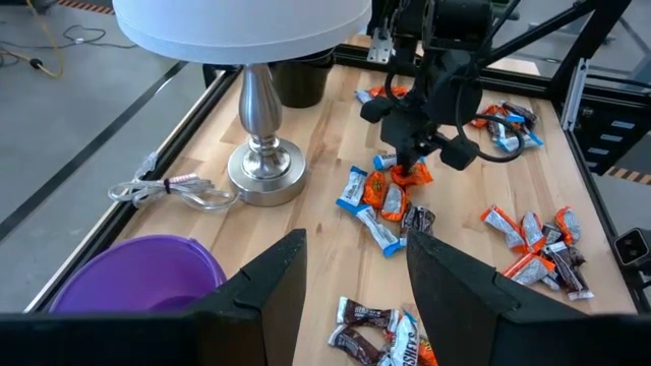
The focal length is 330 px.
If I want to set a napkin beside the purple cup on the side away from the orange-wrapped candy located at 376,181, which side of the purple cup is that in the image, right or left? Answer: left
After turning the printed photo 180 degrees, which side of the purple cup is the orange-wrapped candy located at 376,181 on, right or left? Answer: left
If a scanner read this picture from top to bottom, which of the white shade or the orange-wrapped candy located at 376,181 would get scanned last? Answer: the orange-wrapped candy
Does a rightward nudge carry the white shade toward the centre or away from the centre of the image? Answer: toward the centre
Is the white shade lost if only the right half of the frame is kept? Answer: yes
Suppose one were moved onto the camera's line of sight to the other, both keeping their distances. Which of the purple cup or the white shade would be blocked? Answer: the purple cup
